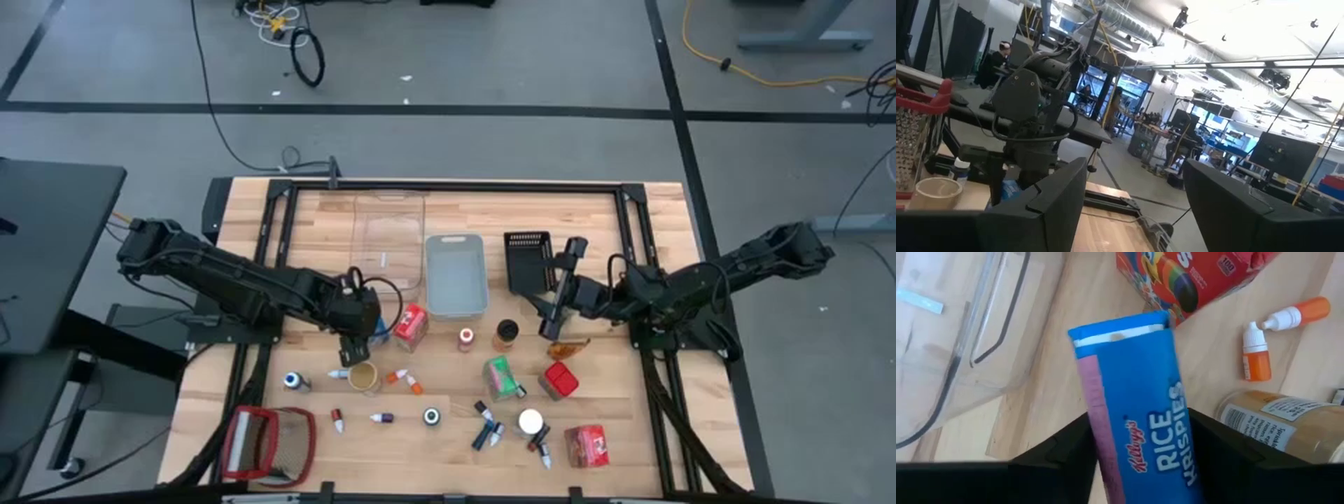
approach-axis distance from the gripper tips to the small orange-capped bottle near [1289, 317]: 9.3 cm
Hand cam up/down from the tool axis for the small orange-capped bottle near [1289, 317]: up
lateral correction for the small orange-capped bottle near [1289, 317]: 12.7 cm to the right
